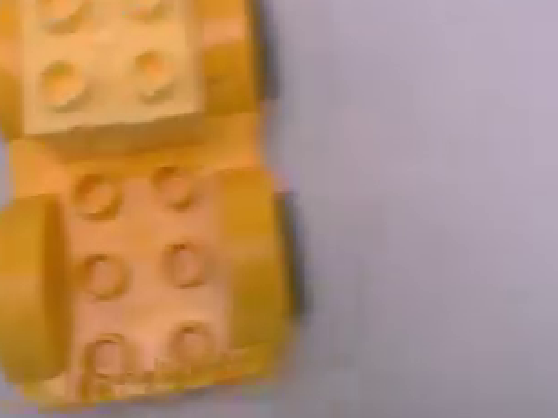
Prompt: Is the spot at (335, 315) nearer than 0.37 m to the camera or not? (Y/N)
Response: Y.

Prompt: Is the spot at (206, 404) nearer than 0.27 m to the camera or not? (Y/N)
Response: Y.

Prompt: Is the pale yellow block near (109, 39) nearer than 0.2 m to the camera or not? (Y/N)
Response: Y.

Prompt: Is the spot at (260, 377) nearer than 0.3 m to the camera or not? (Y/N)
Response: Y.

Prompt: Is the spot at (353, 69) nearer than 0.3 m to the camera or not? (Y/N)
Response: Y.

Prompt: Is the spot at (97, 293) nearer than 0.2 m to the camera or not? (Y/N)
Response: Y.

